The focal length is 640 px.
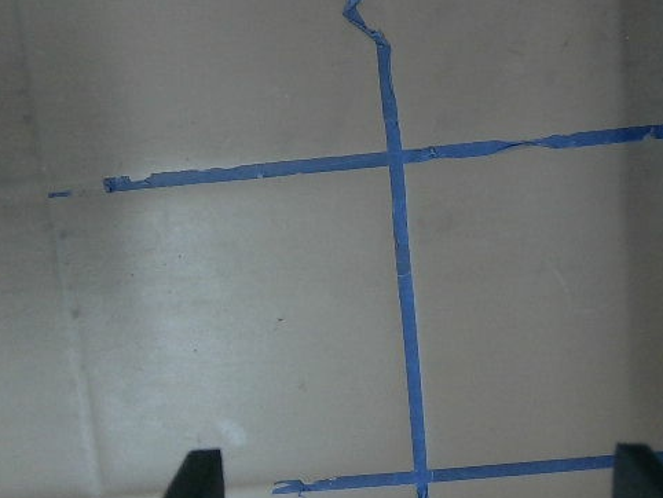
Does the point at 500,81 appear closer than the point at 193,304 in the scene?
Yes

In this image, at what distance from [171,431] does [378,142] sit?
26.8 cm

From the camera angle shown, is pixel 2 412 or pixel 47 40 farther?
pixel 2 412

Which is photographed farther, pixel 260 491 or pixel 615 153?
pixel 260 491

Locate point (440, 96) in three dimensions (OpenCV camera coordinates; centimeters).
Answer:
(7.6, -10.6, 43.8)

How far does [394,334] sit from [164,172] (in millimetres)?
204

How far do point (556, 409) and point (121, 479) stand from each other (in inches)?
13.20

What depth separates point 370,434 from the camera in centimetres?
48.4

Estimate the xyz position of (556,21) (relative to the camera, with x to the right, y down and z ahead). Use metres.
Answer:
(0.154, -0.156, 0.422)

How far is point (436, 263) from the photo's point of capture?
0.458m

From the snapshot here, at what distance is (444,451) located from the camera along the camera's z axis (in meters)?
0.482

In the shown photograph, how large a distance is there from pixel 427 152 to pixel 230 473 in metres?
0.286

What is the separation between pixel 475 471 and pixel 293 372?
0.157 m

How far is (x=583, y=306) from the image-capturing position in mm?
454

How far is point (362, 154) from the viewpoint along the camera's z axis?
449mm

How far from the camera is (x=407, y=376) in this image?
18.66 inches

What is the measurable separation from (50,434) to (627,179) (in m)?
0.469

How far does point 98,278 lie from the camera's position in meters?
0.480

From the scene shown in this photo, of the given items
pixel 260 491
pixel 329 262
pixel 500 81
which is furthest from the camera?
pixel 260 491

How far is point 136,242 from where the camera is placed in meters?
0.473

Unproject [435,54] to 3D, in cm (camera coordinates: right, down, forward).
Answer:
(7.2, -13.5, 43.3)

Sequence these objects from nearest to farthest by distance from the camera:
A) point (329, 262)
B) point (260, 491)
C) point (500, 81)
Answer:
1. point (500, 81)
2. point (329, 262)
3. point (260, 491)

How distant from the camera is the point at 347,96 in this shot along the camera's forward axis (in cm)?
44.3
